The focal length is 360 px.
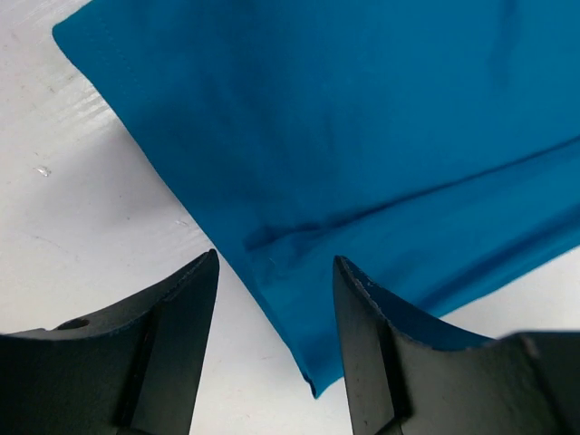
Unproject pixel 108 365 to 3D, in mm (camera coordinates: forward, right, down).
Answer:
(61, -32, 26)

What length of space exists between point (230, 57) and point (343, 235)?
4.40 inches

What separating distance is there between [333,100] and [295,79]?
2.1 cm

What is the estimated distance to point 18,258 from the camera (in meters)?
0.173

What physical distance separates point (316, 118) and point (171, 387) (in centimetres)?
13.4

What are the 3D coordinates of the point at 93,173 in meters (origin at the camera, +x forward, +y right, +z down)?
(0.165, -0.091, -0.022)

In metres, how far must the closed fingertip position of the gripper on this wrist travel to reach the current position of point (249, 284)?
0.065

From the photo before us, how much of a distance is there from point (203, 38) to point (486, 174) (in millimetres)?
175

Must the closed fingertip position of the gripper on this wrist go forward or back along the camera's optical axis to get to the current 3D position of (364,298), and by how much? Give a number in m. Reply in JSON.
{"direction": "back", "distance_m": 0.053}

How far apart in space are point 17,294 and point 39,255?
27mm

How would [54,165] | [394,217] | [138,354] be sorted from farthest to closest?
1. [394,217]
2. [54,165]
3. [138,354]

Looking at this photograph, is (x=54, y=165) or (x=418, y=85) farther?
(x=418, y=85)

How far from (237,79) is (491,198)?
0.558ft

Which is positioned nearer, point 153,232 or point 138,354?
point 138,354

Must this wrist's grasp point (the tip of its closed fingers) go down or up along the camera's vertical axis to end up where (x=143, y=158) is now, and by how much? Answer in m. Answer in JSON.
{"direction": "up", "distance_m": 0.047}

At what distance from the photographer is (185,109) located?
16.0 cm

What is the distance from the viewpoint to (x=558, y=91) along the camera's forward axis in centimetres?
19.6

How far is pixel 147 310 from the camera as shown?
8.5cm

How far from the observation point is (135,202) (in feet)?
0.573

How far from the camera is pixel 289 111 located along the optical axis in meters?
0.172

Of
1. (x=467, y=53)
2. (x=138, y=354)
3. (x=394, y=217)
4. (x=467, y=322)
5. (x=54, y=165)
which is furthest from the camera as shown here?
(x=467, y=322)

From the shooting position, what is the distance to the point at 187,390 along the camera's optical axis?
0.355ft

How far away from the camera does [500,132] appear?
20.3 cm

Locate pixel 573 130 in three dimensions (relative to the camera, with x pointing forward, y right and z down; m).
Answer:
(0.210, 0.170, -0.053)

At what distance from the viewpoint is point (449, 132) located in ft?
0.644

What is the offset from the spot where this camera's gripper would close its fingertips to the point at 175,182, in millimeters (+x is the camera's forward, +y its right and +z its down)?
(24, -49, -36)

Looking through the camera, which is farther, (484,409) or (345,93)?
(345,93)
